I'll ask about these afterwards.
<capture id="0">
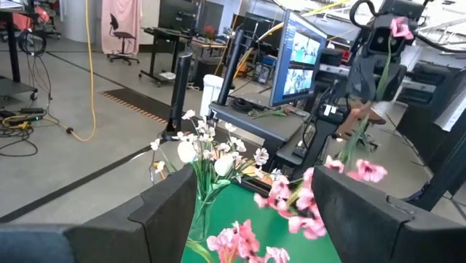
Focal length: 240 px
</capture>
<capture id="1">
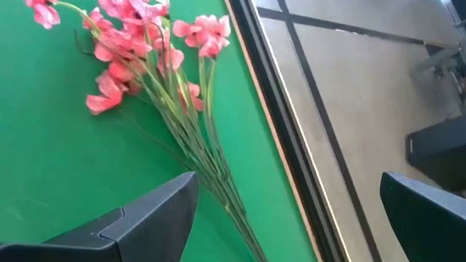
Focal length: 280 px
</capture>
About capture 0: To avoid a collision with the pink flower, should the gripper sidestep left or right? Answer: Left
